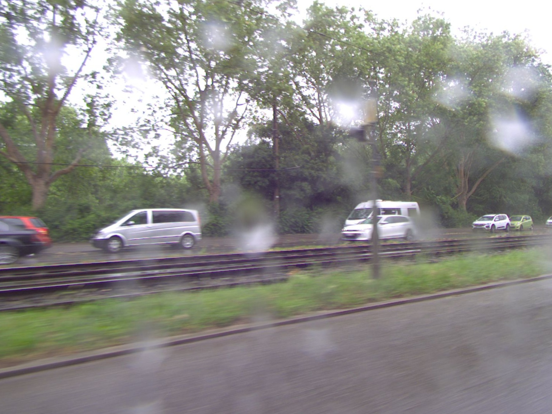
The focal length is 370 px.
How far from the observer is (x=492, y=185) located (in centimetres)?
4378

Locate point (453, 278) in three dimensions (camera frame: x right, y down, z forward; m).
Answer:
(3.38, 1.29, 7.05)

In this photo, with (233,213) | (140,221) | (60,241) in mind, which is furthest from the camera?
(233,213)

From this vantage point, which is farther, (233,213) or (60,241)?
(233,213)

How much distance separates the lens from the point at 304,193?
104 feet

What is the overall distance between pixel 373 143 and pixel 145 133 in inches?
1087

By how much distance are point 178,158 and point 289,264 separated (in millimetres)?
28088

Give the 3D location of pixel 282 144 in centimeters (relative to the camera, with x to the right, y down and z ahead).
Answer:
(50, -456, 2838)

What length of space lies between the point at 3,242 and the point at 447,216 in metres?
38.7

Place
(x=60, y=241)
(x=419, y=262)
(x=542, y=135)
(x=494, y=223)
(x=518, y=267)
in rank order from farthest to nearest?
(x=542, y=135) → (x=494, y=223) → (x=60, y=241) → (x=518, y=267) → (x=419, y=262)

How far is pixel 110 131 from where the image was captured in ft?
87.8

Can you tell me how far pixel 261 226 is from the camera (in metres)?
26.8

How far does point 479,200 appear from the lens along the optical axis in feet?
150

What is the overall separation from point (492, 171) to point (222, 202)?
124ft

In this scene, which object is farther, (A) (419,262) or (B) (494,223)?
(B) (494,223)

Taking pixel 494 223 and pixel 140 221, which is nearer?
pixel 140 221

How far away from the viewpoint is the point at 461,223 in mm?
41734

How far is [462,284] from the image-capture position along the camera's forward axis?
23.0 ft

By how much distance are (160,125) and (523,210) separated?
47953 mm

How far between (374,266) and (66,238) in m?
9.98

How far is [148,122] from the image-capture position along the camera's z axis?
30.7m

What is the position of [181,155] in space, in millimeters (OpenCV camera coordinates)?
(-8773, -4614, 34412)

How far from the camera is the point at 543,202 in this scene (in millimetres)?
53267
